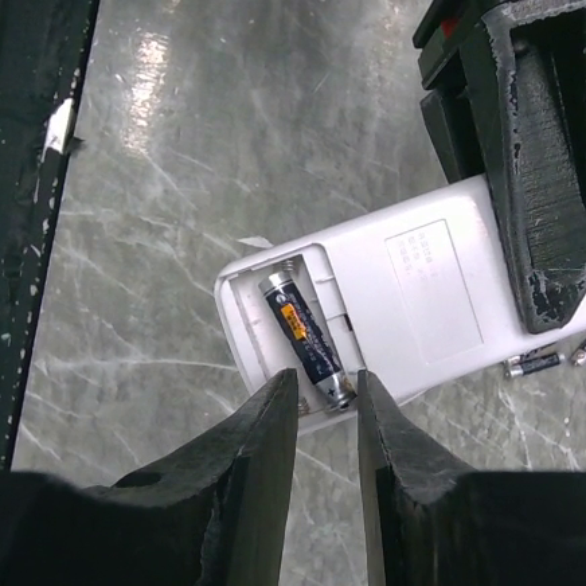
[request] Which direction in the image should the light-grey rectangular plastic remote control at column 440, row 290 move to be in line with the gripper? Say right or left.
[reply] left
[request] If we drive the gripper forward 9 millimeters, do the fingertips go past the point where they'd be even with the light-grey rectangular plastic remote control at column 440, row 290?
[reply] no
